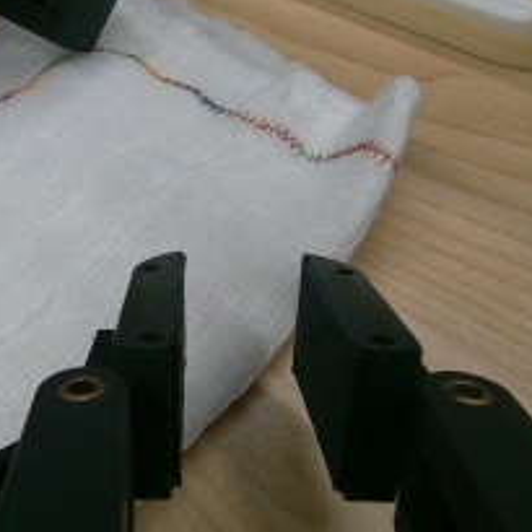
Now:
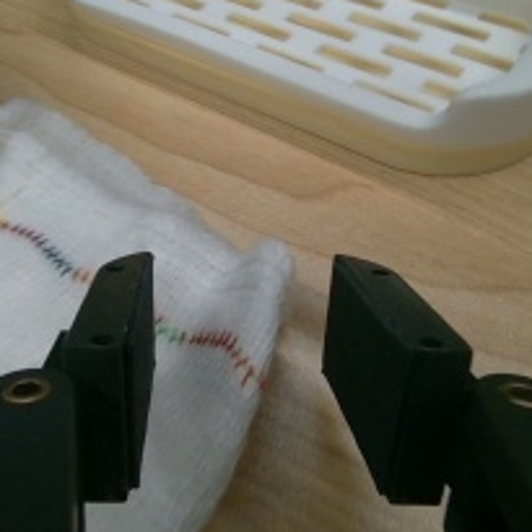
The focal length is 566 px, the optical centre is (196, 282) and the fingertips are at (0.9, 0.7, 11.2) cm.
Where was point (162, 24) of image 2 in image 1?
out of view
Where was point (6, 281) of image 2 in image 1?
[172, 115]
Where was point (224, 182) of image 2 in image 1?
[345, 66]
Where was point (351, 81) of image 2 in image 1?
out of view
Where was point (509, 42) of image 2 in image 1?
out of view
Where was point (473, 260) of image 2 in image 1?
out of view
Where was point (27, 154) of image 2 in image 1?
[182, 32]
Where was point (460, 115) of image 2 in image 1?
out of view
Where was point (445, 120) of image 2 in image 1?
out of view
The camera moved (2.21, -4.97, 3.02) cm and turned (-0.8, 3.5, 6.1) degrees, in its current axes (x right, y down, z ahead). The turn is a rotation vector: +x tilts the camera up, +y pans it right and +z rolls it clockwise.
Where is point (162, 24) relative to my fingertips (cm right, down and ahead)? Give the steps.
Match in image 1: out of view, so can't triangulate
Estimated depth ≈ 16.7 cm
Right of the camera = (x - centre x) × depth / focal length = (162 - 196) × 16.7 / 566 = -1.0 cm
Down from the camera = (y - centre y) × depth / focal length = (24 - 282) × 16.7 / 566 = -7.6 cm
From the fingertips = (right, down, depth) - fingertips = (-1.0, -7.6, 16.7) - (0.9, 0.7, 11.2) = (-1.9, -8.3, 5.5) cm
Would the fingertips close on that exact spot? no
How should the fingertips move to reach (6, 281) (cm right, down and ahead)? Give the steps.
Match in image 1: (172, 115)
Lens distortion: small
With the camera's turn undone = (172, 115) rotated by (0.8, -3.5, -6.1) degrees = (119, 111)
Disparity in y = 111 - 281 = -170 px
Pixels from centre = 111 - 282 = -171 px
Depth = (focal length × move down - pixels from centre × move ahead) / disparity = (566 × (-4.97) - (-171) × 3.02) / (-170) = (-2813.02 - (-516.42)) / (-170) = -2296.6 / (-170) = 13.5 cm
Right of the camera = (x - centre x) × depth / focal length = (6 - 196) × 13.5 / 566 = -4.5 cm
Down from the camera = (y - centre y) × depth / focal length = (281 - 282) × 13.5 / 566 = 0.0 cm
From the fingertips = (right, down, depth) - fingertips = (-4.5, 0.0, 13.5) - (0.9, 0.7, 11.2) = (-5.4, -0.7, 2.3) cm
Would the fingertips close on that exact spot? no
